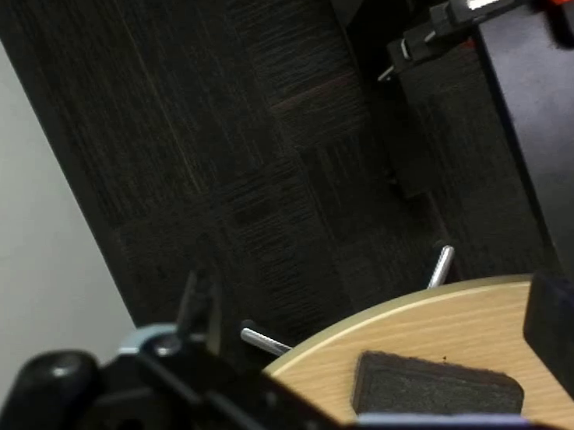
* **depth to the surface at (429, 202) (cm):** 120.9
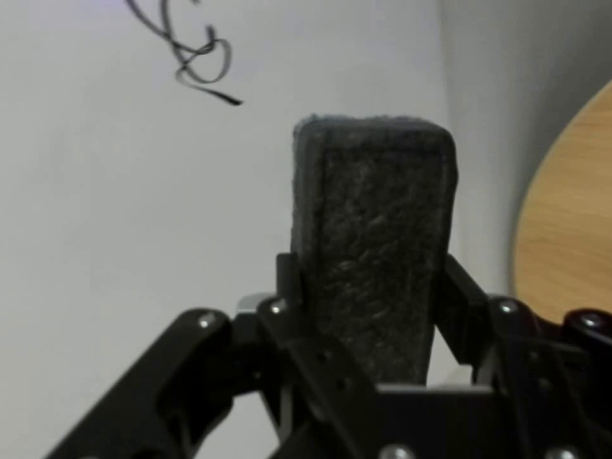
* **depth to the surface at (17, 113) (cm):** 30.3
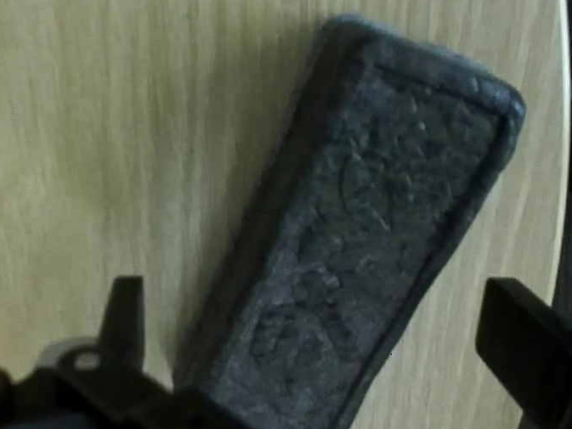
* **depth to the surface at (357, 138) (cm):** 15.2
